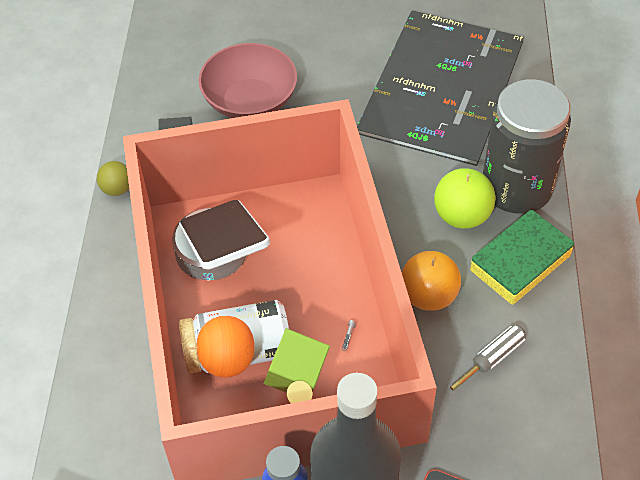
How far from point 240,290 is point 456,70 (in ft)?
1.424

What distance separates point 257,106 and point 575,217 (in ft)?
2.875

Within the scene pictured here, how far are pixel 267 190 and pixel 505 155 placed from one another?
0.960ft

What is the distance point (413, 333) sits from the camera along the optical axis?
3.353ft

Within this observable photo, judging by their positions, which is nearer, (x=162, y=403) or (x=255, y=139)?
(x=162, y=403)

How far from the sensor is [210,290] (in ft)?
3.921

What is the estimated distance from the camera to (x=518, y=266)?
3.869 feet

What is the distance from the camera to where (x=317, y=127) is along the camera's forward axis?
3.986 feet

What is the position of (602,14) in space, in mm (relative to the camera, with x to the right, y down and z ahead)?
(631, -503, 2340)

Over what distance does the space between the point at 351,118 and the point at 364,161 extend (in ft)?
0.214

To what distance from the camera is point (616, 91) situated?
86.70 inches

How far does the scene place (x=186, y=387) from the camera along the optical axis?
1.123 meters

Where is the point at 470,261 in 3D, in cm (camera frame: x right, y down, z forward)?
(17.5, 2.5, 121.6)

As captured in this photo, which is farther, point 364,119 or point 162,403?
point 364,119

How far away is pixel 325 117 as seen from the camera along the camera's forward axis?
1204 mm

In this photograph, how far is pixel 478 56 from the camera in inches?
55.06

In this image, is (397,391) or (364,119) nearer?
(397,391)
